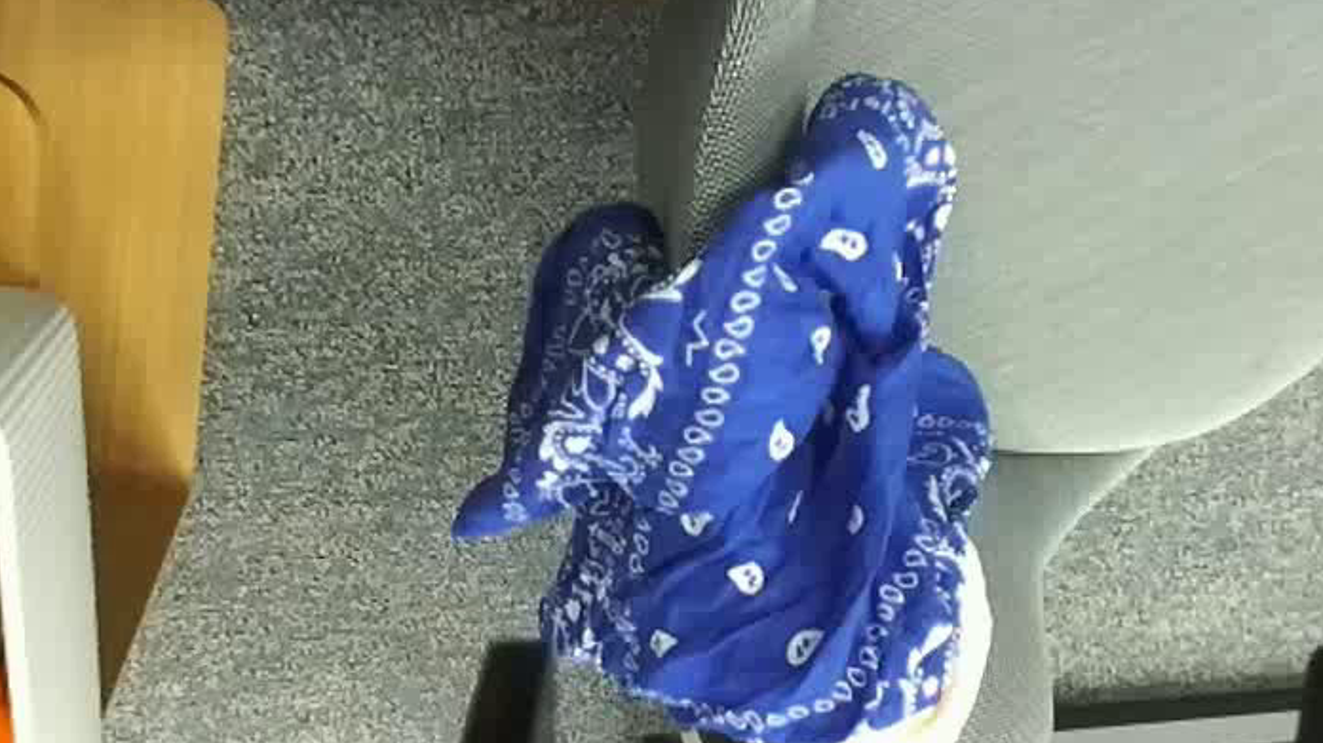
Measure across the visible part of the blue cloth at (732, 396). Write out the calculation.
Actual size: about 21.4 cm
Opposite edges: (522, 362), (989, 439)
Size in pixels = sqrt((989 - 522)^2 + (439 - 362)^2) = 473 px
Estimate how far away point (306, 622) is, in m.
1.412
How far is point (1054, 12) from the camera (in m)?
0.795
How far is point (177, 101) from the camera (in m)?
1.184
